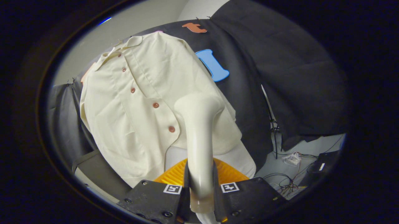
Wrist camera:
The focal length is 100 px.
For my depth test, please say which of point (x=199, y=162) and point (x=282, y=155) is the farther object.
point (x=282, y=155)

how far between point (x=169, y=150) and point (x=282, y=155)
Give it in centimeters. Roughly is fine. Number only.
163

Measure how far point (x=165, y=108) and point (x=199, y=162) are from each other. Give it in centimeters. Roughly is fine. Number only.
17

So which is further, point (x=244, y=53) or point (x=169, y=150)?
point (x=244, y=53)

